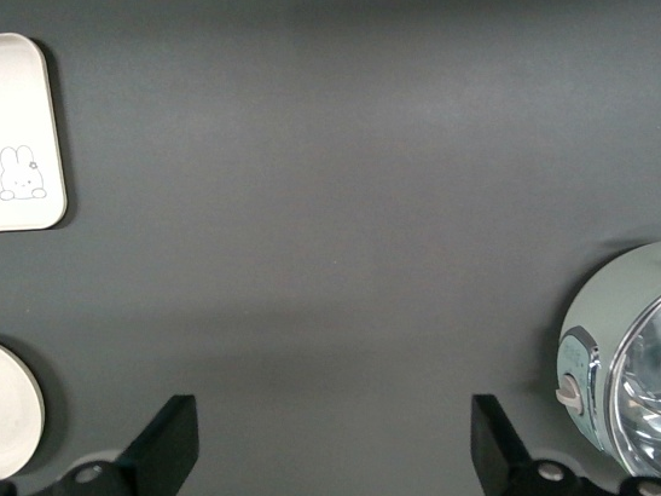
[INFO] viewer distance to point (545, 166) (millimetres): 501
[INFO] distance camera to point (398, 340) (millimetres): 553
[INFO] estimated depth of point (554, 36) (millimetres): 480
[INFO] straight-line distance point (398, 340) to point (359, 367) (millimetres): 58
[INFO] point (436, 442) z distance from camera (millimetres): 568
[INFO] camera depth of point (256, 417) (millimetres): 591
